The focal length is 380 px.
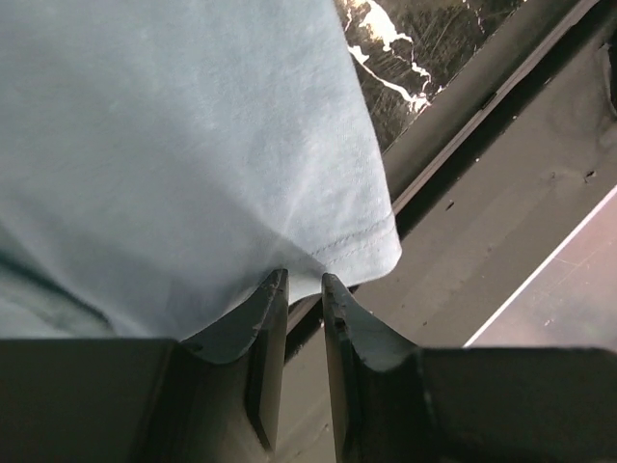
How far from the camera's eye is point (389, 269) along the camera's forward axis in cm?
15.9

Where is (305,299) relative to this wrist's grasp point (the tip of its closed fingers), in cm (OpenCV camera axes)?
(0.0, 1.0, 2.4)

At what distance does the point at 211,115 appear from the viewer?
0.363 feet

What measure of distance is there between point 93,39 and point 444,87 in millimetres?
124

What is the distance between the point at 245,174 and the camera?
0.404 feet

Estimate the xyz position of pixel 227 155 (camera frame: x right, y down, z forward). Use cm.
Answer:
(-2.6, -2.5, 11.8)

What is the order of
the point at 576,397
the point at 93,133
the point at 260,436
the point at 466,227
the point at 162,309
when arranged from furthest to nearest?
the point at 466,227, the point at 162,309, the point at 93,133, the point at 260,436, the point at 576,397

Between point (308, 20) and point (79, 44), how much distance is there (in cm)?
6.1

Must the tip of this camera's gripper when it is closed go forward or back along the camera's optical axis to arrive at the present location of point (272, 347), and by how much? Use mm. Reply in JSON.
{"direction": "back", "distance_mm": 54}

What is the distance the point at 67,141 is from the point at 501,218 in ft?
0.667

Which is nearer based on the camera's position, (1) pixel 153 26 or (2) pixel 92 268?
(1) pixel 153 26

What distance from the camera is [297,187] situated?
0.432ft

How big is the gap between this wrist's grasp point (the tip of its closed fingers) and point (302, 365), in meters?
0.062

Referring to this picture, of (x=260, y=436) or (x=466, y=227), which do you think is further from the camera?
(x=466, y=227)

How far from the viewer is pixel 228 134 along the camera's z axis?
0.116 meters

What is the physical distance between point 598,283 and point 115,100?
376 millimetres

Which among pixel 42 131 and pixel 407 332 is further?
pixel 407 332

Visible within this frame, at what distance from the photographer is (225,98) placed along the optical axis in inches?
4.34

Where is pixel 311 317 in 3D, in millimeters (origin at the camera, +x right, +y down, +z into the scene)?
(1, 40, 180)

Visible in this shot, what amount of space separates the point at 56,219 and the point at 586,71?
0.237 m

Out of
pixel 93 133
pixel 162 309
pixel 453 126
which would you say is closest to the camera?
pixel 93 133

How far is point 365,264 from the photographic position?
0.155 m

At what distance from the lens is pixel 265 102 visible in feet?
0.379

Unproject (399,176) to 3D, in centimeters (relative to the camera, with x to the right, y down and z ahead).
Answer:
(3.9, -2.6, 16.5)

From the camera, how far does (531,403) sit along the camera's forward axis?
31mm

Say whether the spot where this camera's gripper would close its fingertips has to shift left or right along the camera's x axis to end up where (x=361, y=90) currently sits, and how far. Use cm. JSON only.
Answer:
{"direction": "right", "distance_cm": 1.9}

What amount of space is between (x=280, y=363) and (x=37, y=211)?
0.276 feet
